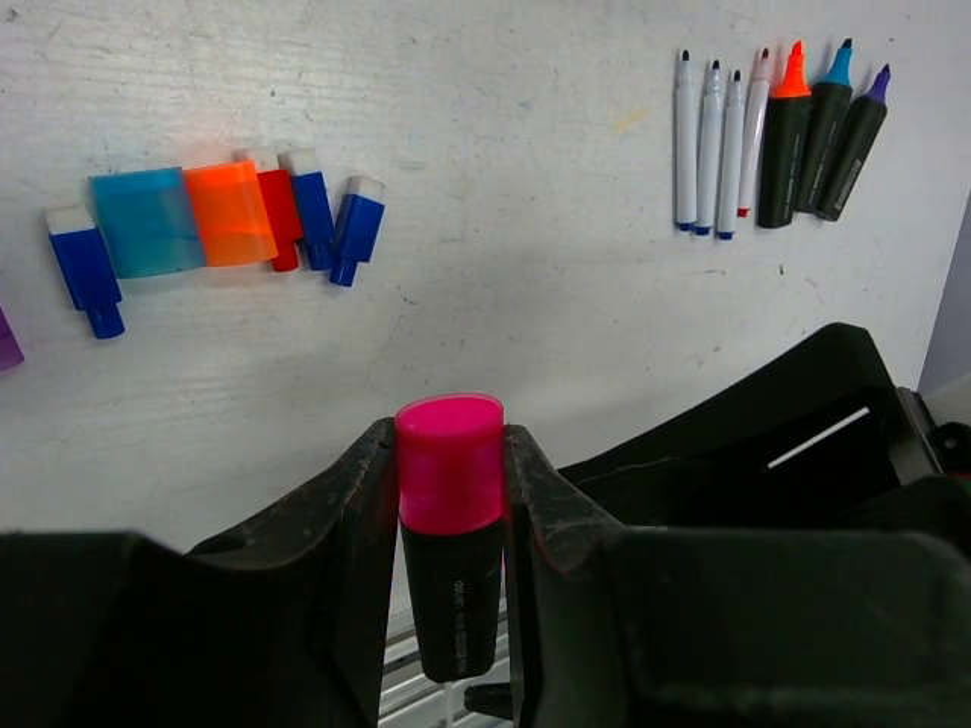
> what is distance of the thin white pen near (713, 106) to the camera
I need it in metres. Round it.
0.31 m.
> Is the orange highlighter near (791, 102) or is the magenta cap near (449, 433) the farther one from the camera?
The orange highlighter.
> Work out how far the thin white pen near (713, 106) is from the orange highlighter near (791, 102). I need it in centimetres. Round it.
6 cm.
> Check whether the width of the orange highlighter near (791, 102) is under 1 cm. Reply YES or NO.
NO.
